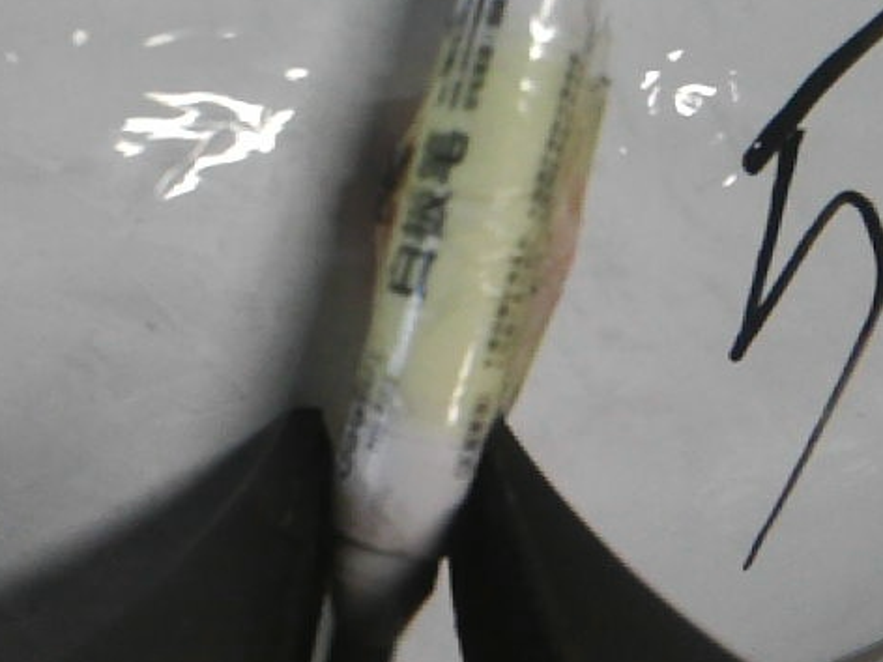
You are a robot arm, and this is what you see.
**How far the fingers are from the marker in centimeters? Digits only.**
3.7

